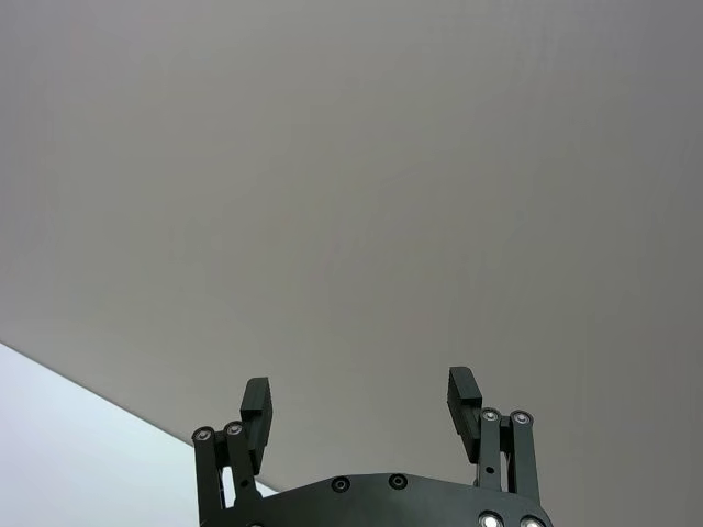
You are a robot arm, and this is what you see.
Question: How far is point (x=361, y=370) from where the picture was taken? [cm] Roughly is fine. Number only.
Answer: 31

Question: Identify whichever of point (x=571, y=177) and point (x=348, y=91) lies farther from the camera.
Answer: point (x=348, y=91)

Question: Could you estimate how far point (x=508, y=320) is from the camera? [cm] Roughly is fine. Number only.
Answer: 27

